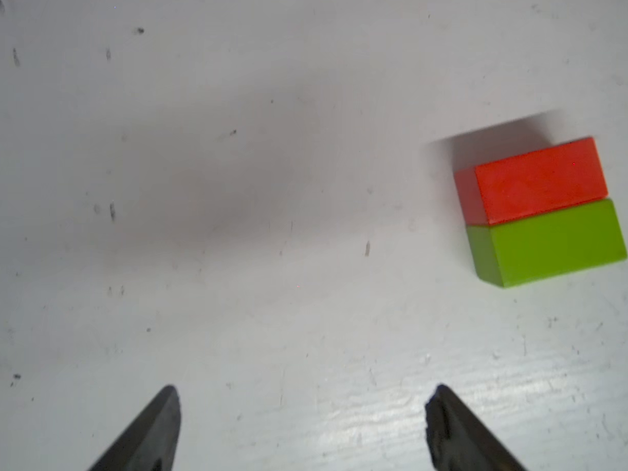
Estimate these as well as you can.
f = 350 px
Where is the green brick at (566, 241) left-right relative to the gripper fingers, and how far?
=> 12.9 cm to the right.
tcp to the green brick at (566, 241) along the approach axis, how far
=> 8.1 cm.
